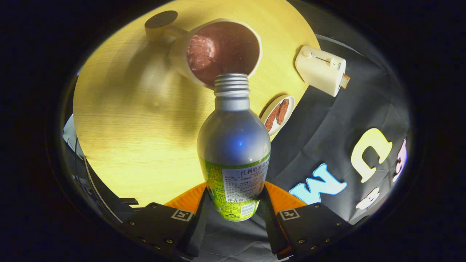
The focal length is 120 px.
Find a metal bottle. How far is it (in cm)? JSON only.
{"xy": [233, 138], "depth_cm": 7.7}
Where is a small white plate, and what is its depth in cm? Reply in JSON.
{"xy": [277, 126], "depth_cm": 49.3}
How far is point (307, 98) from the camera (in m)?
0.582
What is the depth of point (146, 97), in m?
0.147
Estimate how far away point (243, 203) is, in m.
0.101
